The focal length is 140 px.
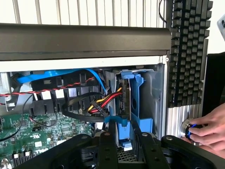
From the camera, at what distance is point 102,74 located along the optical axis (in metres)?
0.268

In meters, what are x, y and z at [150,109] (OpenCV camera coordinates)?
(0.068, 0.042, 0.243)

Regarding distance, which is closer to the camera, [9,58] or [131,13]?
[9,58]

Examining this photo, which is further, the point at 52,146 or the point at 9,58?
the point at 52,146

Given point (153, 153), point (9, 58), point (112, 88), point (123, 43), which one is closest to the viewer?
point (153, 153)

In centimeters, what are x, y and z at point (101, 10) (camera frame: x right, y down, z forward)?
(-2.5, -17.3, 31.8)

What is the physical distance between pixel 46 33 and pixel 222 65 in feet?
1.781

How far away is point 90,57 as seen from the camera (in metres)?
0.162

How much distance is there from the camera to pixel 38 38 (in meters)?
0.142

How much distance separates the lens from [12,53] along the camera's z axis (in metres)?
0.138

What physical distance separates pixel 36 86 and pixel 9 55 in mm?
81

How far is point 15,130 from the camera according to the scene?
29.3 centimetres

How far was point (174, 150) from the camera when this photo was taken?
95 millimetres

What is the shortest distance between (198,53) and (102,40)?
324 millimetres

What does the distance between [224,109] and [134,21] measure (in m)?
0.333

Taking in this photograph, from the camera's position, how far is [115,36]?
0.165 meters

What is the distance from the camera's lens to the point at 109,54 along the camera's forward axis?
16.6 centimetres

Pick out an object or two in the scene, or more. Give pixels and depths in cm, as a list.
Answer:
- disk (125, 102): 20.2 cm
